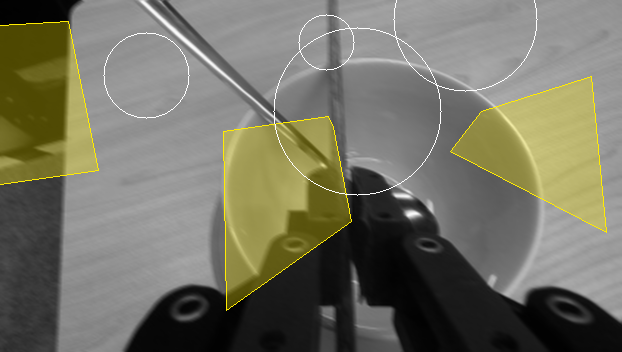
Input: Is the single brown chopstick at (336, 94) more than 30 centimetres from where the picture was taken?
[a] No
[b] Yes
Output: [a]
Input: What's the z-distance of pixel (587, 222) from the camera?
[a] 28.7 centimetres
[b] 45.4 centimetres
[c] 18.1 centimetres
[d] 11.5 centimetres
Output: [c]
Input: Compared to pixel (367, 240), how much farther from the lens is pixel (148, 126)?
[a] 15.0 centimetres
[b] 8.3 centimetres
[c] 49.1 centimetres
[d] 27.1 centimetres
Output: [a]
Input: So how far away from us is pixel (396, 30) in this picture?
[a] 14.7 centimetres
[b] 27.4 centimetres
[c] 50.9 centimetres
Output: [b]
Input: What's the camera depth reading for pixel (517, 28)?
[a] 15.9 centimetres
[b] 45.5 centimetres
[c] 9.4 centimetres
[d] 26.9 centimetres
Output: [d]
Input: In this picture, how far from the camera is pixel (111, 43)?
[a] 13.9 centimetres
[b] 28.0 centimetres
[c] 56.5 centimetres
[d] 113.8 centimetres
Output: [b]
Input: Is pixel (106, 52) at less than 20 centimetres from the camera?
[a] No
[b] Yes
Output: [a]
